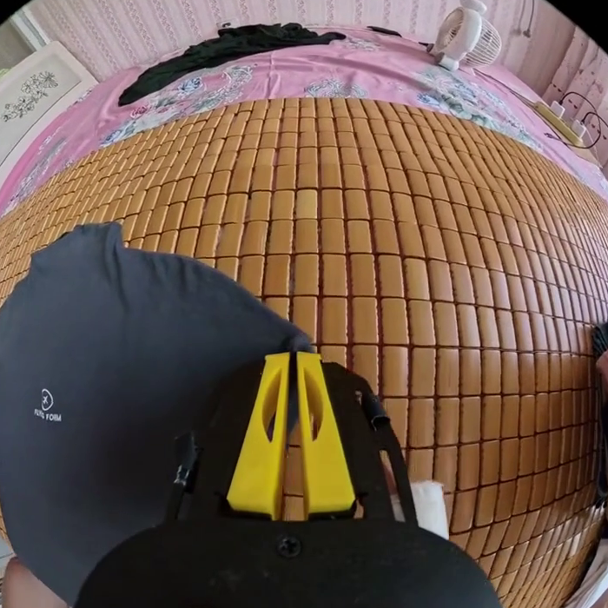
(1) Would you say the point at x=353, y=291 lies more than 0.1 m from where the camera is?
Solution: Yep.
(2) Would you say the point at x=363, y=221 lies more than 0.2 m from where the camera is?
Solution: Yep.
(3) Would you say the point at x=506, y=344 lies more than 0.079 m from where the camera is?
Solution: Yep.
